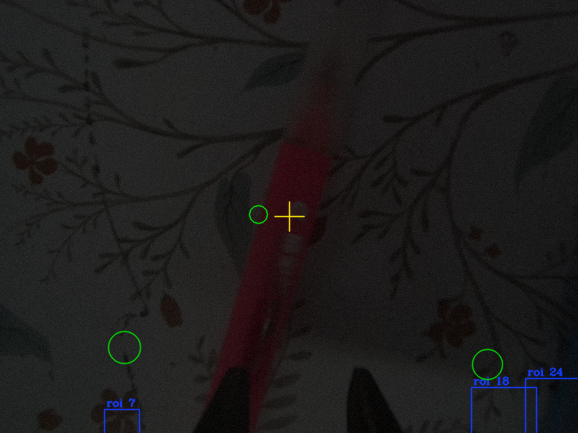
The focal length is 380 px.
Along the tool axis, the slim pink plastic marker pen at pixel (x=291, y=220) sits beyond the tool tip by 1 inch.
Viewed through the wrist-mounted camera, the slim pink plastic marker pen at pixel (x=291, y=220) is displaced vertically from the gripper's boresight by 1 inch up.
